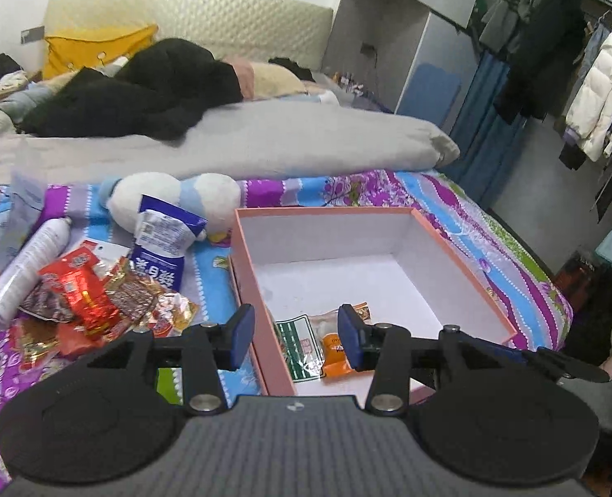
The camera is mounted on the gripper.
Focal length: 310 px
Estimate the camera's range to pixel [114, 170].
53.1 cm

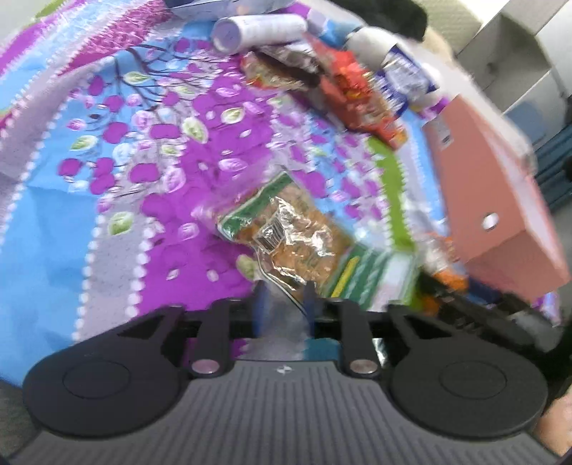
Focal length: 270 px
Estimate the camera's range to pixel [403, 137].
40.0 cm

